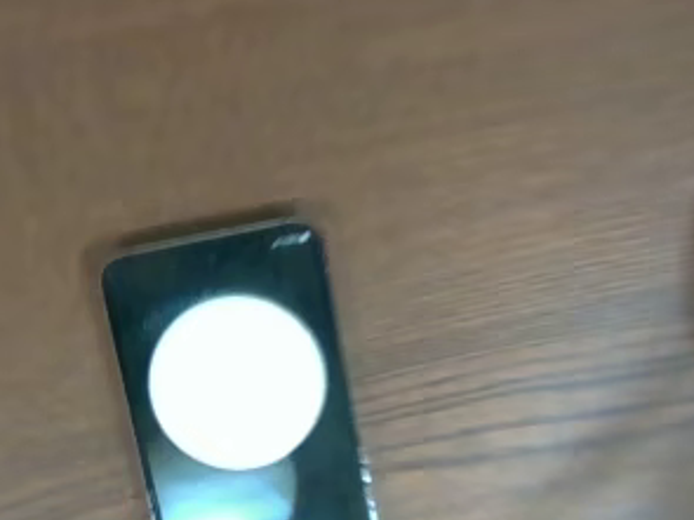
Q: Estimate the distance from the camera to pixel 619,60.
A: around 10.5in
Q: Estimate the distance that separates pixel 619,60 and pixel 584,158.
A: around 1.3in
Q: Tell me how far it is between pixel 450,74 and pixel 674,161.
A: around 3.2in
Q: Let me know the depth of pixel 584,158.
A: around 10.4in
Q: what depth is pixel 674,161 at
A: around 10.6in
Q: how far away is pixel 45,227 from pixel 671,500
A: around 9.2in
Q: Where along the depth axis is pixel 45,227, counting from the camera?
A: around 9.4in
Q: Distance of pixel 163,177 from the lens?
A: around 9.6in
